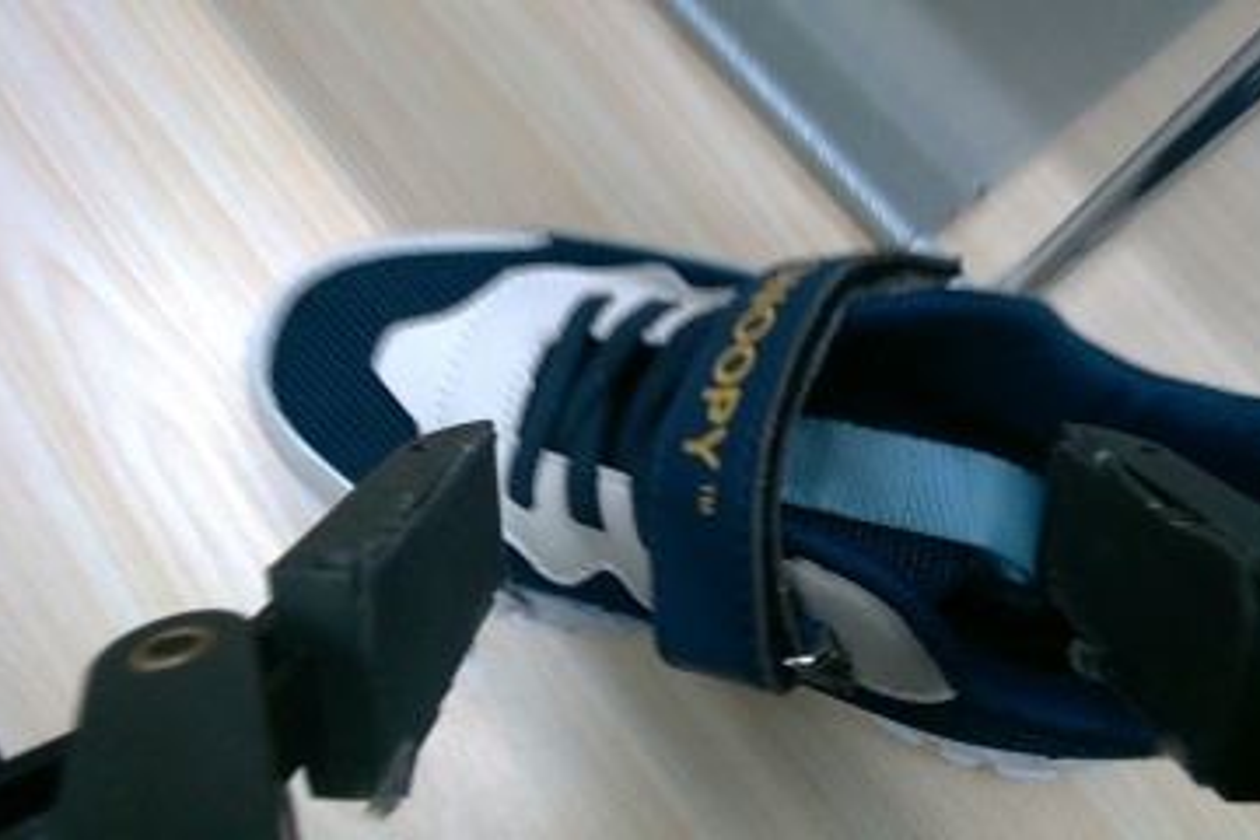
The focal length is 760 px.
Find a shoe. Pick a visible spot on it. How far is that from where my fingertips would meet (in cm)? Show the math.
Where the fingertips would meet: at (766, 463), depth ≈ 11.2 cm
Shoe: at (775, 432), depth ≈ 10.2 cm
Forward = object depth - fingertip depth = 10.2 - 11.2 = -1.0 cm
Right of the fingertips ≈ 0.0 cm
Down from the fingertips ≈ -0.5 cm
Total distance = √(forward² + right² + down²) = √((-1.0)² + 0.0² + (-0.5)²) = 1.1 cm
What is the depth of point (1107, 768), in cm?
19.3
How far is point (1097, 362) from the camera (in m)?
0.125
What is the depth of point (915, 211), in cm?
21.5
